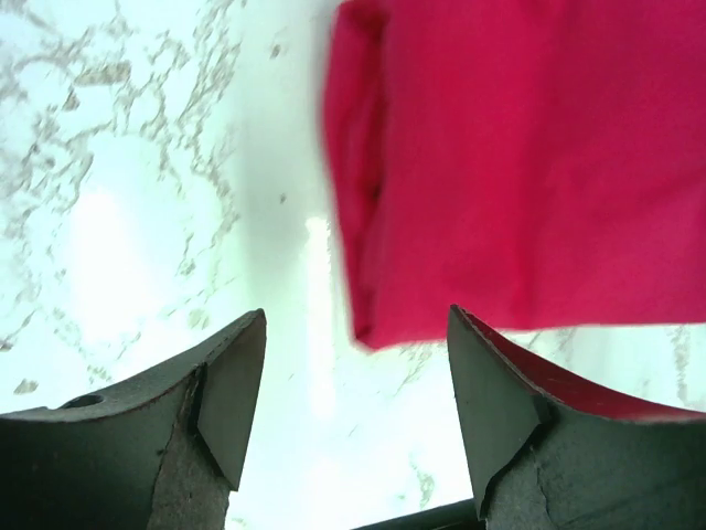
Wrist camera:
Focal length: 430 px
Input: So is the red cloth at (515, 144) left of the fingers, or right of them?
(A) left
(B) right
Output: B
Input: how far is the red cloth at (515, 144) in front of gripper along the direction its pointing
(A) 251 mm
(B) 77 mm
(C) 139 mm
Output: C
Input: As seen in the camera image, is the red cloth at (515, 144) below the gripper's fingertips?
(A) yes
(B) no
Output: B
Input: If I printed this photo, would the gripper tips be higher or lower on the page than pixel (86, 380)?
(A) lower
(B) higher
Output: B
